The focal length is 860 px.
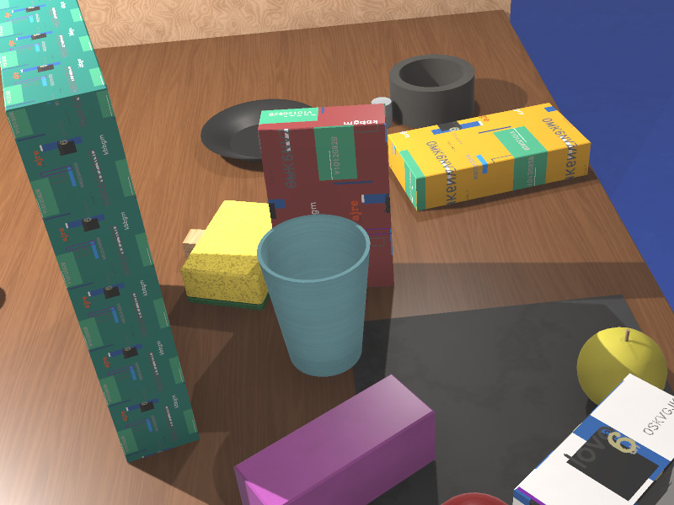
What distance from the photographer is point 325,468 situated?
0.54 meters

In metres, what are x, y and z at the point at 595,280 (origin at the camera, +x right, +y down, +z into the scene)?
(0.226, 0.025, 0.748)

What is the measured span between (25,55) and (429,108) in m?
0.54

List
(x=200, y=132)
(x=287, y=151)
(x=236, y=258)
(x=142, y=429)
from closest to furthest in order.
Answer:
1. (x=142, y=429)
2. (x=287, y=151)
3. (x=236, y=258)
4. (x=200, y=132)

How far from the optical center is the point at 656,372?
1.952 feet

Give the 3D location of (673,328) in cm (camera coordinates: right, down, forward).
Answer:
(27.3, 6.2, 69.3)

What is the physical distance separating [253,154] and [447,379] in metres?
0.41

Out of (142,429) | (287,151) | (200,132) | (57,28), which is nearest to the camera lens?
(57,28)

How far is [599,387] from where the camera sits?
60.2 centimetres

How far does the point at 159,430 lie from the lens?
619 mm

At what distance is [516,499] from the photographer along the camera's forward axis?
37.1 centimetres

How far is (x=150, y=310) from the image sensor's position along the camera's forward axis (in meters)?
0.56

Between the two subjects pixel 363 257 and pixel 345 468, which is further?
pixel 363 257

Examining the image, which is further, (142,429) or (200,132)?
(200,132)

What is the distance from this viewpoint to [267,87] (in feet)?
3.63

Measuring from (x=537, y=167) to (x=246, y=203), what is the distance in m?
0.29

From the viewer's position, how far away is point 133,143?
1.01 metres

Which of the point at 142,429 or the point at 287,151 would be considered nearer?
the point at 142,429

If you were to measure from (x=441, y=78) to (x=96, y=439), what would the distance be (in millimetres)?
610

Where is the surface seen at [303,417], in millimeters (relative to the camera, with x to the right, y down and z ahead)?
(-25, 125, 648)

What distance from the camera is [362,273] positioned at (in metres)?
0.63

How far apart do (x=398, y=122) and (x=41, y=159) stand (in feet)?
1.93

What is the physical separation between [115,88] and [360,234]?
0.61 metres
